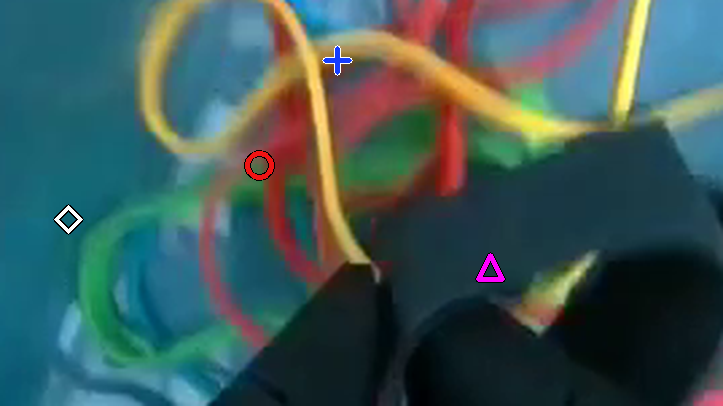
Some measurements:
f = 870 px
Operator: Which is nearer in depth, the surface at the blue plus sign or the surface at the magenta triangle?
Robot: The closer one is the surface at the magenta triangle.
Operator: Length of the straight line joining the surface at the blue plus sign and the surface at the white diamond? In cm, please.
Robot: Estimated: 4.7 centimeters.
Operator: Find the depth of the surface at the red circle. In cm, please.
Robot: The surface at the red circle sits about 13.3 centimeters away.
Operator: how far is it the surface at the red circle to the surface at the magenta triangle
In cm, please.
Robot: Just about 4.7 centimeters.
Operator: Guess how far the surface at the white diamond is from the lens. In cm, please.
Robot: Its depth is about 13.1 centimeters.
